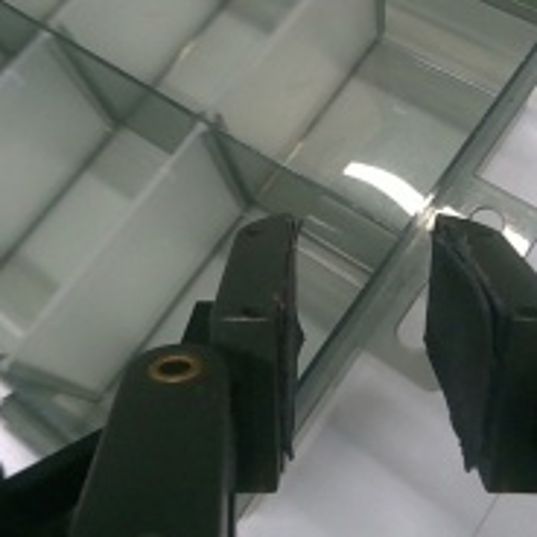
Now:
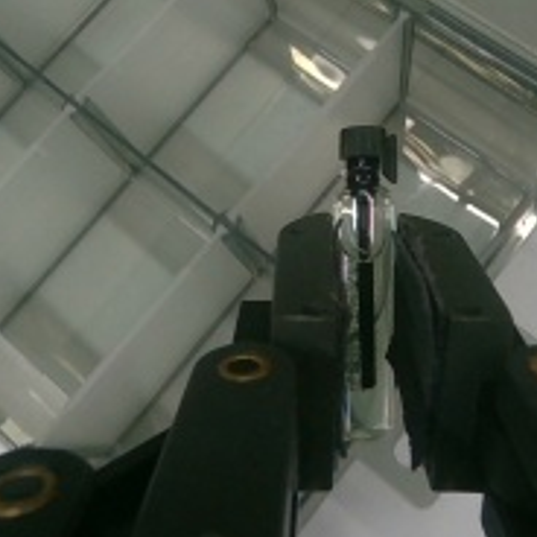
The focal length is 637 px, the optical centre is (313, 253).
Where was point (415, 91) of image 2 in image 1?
[392, 27]
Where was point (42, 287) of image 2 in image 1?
[23, 245]
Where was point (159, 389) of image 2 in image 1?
[146, 334]
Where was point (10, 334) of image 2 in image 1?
out of view
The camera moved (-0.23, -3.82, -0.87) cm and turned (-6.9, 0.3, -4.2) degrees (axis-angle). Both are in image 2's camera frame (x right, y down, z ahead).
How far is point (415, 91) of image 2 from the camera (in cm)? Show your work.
Same point in image 1: (392, 27)
Lens distortion: small
Without the rotation = (392, 27) rotated by (6.9, -0.3, 4.2) degrees = (413, -57)
Parallax in y = -57 − 91 = -148 px
Pixels from centre = -57 − 253 = -310 px
Depth = (focal length × move down − pixels from centre × move ahead) / parallax = (637 × (-3.82) − (-310) × (-0.87)) / (-148) = (-2433.34 − 269.7) / (-148) = -2703.04 / (-148) = 18.3 cm
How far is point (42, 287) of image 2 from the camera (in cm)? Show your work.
Same point in image 1: (23, 245)
Lens distortion: small
Without the rotation = (23, 245) rotated by (6.9, -0.3, 4.2) degrees = (20, 146)
Parallax in y = 146 − 287 = -141 px
Pixels from centre = 146 − 253 = -107 px
Depth = (focal length × move down − pixels from centre × move ahead) / parallax = (637 × (-3.82) − (-107) × (-0.87)) / (-141) = (-2433.34 − 93.09) / (-141) = -2526.43 / (-141) = 17.9 cm
